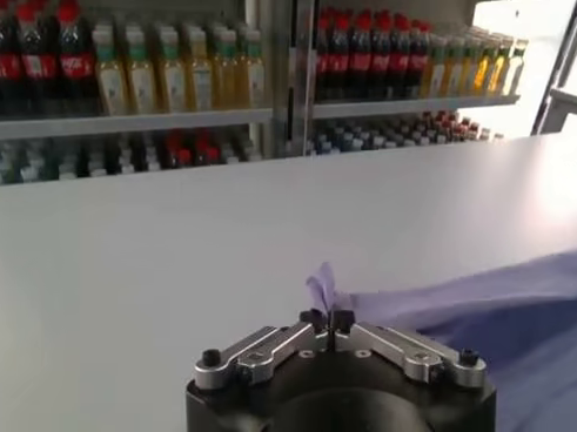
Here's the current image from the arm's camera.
Estimate how far the point at (18, 409) lies from the point at (88, 166) in the physical scene. Answer in millimetres. Tell me briefly.
I get 959 mm.
How much deeper does the point at (481, 42) sit in the image than the point at (283, 193) (millimetres)? Tell me briefly.
Around 765 mm, I think.
How far away does the point at (88, 166) sit from the point where this was shot (millimetres)? Tell me briefly.
Approximately 1093 mm.
checking depth order, the point at (18, 409) or the point at (327, 251) nearer the camera? Tell me briefly.
The point at (18, 409) is closest.
How far is it from the point at (327, 251) over to the point at (225, 229) (millimetres)? Tell me briefly.
My estimate is 118 mm.
